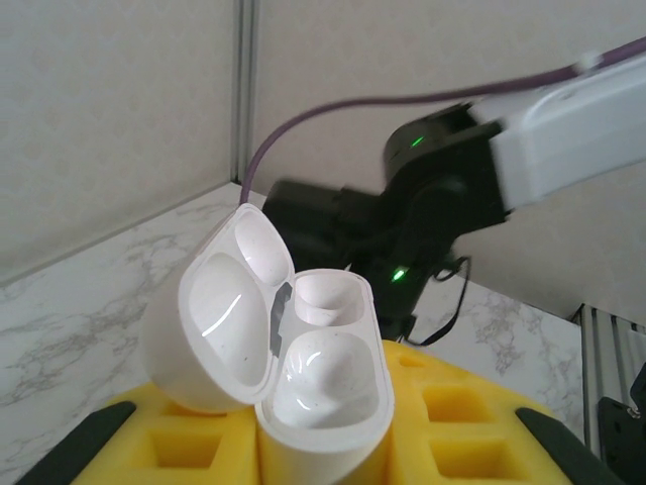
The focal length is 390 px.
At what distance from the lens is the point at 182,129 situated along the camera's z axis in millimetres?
720

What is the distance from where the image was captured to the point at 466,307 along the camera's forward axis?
61.3 cm

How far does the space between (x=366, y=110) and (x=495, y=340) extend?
1.446 feet

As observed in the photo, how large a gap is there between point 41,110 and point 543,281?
0.81 metres

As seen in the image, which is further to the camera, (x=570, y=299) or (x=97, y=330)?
(x=570, y=299)

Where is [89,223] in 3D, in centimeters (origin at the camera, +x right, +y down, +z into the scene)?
(-37.1, -2.9, 62.6)

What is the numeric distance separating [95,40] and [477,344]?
665 millimetres

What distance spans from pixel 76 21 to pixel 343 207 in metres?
0.47

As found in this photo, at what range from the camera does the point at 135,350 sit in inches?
18.05

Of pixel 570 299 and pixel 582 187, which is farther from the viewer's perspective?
pixel 570 299

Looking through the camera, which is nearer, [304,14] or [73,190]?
[73,190]

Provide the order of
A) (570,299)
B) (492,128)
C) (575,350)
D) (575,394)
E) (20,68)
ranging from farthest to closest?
(570,299), (575,350), (575,394), (20,68), (492,128)

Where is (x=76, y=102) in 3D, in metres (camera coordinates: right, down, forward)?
(-0.334, -0.189, 0.531)

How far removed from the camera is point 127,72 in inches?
22.87

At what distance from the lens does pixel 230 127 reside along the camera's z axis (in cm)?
83.7

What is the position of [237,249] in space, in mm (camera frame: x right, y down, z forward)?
(-17, 1, 79)

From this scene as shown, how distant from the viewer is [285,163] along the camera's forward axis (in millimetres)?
855

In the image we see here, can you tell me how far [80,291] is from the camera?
1.717ft

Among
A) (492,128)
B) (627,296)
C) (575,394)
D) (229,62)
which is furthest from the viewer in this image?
(229,62)

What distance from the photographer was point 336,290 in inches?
3.75

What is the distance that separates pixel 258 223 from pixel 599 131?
20.2 centimetres

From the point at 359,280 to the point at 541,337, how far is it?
1.944ft

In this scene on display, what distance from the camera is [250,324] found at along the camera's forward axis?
0.222ft
